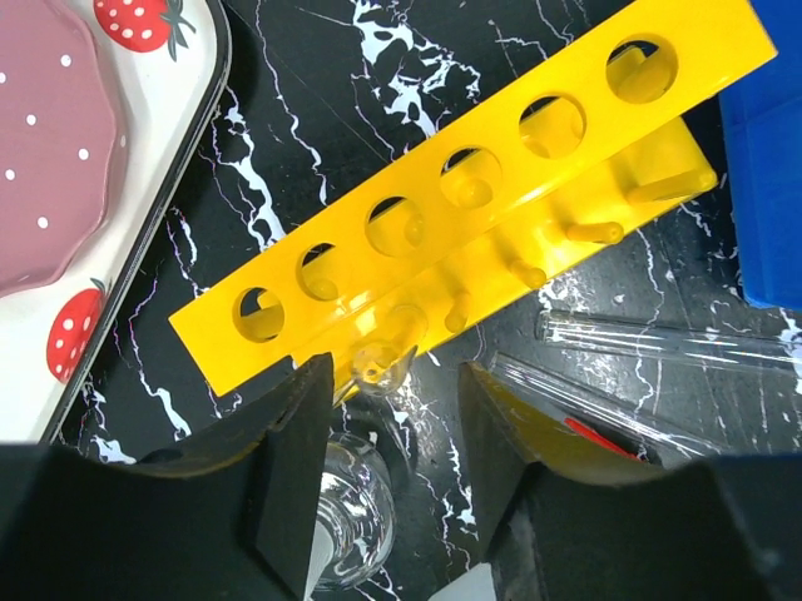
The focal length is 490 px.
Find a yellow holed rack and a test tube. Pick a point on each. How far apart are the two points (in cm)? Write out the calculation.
Yellow holed rack: pixel (583, 150), depth ≈ 16.2 cm
Test tube: pixel (692, 347), depth ≈ 24.8 cm
Difference across the image ≈ 11.4 cm
Depth difference = 24.8 - 16.2 = 8.6 cm
Distance = √(difference across the image² + depth difference²) = √(11.4² + 8.6²) = 14.3 cm
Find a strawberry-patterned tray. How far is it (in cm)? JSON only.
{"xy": [166, 49], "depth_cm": 27.1}
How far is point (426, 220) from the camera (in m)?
0.173
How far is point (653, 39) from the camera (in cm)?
15.7
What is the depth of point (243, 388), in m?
0.294
